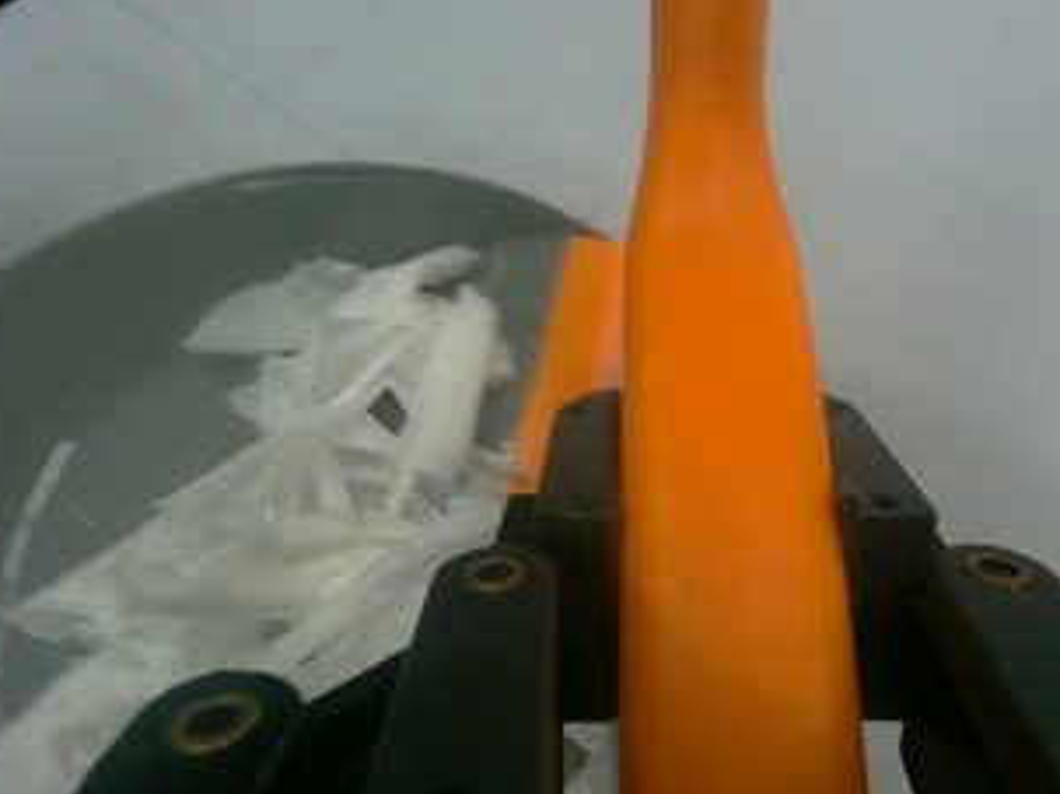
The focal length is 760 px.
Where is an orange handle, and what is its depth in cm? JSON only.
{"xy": [743, 750], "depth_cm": 6.8}
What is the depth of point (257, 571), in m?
0.159
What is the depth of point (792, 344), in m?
0.090
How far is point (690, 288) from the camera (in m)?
0.094
